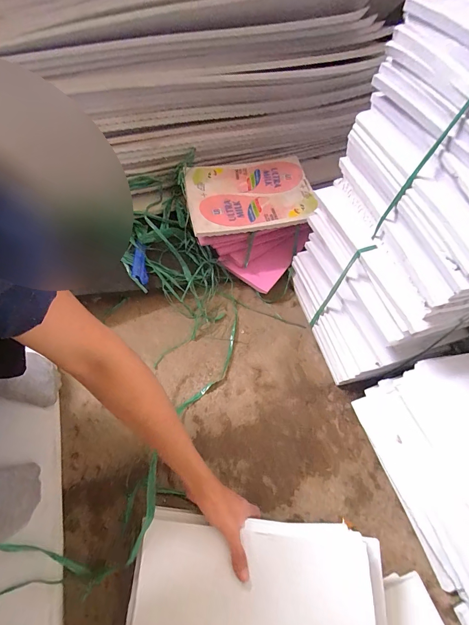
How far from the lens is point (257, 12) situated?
0.577 meters

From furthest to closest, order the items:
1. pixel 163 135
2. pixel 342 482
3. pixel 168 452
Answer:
pixel 163 135
pixel 342 482
pixel 168 452

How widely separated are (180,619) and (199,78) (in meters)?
0.874

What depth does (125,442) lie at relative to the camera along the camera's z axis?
1.656 ft

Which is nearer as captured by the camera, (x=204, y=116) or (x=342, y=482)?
(x=342, y=482)

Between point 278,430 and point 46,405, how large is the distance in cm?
39.1

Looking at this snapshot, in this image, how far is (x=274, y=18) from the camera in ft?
1.918

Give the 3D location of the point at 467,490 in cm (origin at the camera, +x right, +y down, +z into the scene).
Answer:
(30.7, 23.5, 42.6)

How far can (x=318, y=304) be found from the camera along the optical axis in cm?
62.8

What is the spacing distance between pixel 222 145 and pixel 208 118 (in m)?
0.062

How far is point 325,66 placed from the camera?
0.624 m

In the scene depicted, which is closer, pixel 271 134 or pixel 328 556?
pixel 328 556

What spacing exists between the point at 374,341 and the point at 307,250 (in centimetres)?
21.7

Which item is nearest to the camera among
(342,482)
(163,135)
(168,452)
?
(168,452)

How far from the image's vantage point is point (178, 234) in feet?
2.229

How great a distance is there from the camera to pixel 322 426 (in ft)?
1.841

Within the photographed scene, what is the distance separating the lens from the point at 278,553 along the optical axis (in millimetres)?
378

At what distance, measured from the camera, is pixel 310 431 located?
55.1 centimetres

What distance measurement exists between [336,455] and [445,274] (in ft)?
1.124

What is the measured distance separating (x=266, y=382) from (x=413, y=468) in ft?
0.842

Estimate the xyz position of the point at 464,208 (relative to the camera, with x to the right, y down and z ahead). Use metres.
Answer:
(0.239, -0.108, 0.338)

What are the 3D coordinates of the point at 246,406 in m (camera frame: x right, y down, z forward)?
(0.020, 0.169, 0.562)
